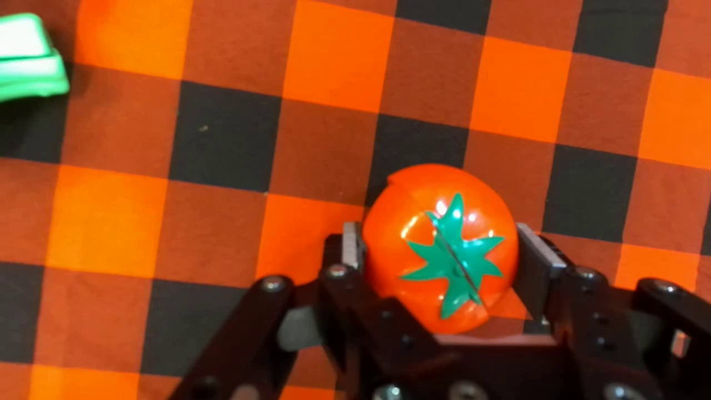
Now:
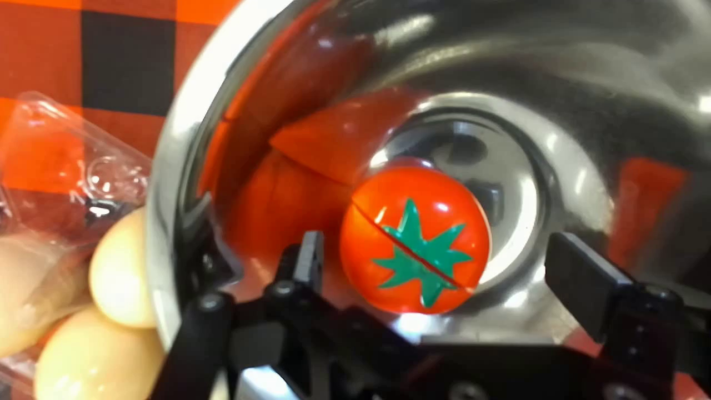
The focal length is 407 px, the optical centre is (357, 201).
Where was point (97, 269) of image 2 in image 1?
out of view
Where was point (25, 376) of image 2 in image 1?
out of view
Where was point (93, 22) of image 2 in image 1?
out of view
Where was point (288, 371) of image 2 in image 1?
on the gripper
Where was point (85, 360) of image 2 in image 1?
out of view
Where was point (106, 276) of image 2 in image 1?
out of view
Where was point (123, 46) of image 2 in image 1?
out of view
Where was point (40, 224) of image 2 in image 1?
out of view
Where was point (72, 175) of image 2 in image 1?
out of view
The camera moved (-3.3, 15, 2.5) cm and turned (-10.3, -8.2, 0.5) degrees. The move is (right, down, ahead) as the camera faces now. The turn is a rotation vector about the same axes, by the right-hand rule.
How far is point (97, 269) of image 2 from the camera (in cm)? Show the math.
Same point in image 1: out of view, so can't triangulate
Depth ≈ 14.1 cm
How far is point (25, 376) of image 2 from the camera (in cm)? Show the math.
Same point in image 1: out of view, so can't triangulate
Depth ≈ 19.6 cm
